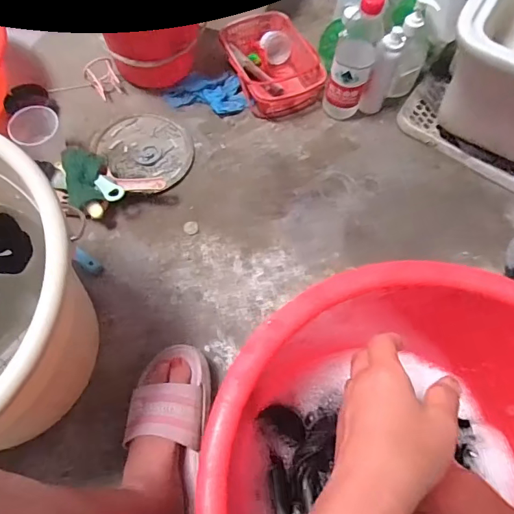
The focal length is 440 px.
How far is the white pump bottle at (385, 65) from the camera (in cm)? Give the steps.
Endpoints: (397, 26), (368, 115)
True size: about 15.4 cm
Apparent size = sqrt((397 - 368)^2 + (115 - 26)^2) = 94 px
Distance from the camera = focal length * true size / apparent size = 440 * 15.4 / 94 = 72.1 cm
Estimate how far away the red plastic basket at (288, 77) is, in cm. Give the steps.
Endpoints: (252, 15), (298, 112)
True size: about 19.7 cm
Apparent size = sqrt((298 - 252)^2 + (112 - 15)^2) = 107 px
Distance from the camera = focal length * true size / apparent size = 440 * 19.7 / 107 = 81.0 cm
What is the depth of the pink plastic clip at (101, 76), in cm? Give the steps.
Endpoints: (91, 60), (111, 100)
True size: about 8.1 cm
Apparent size = sqrt((111 - 91)^2 + (100 - 60)^2) = 45 px
Distance from the camera = focal length * true size / apparent size = 440 * 8.1 / 45 = 79.2 cm
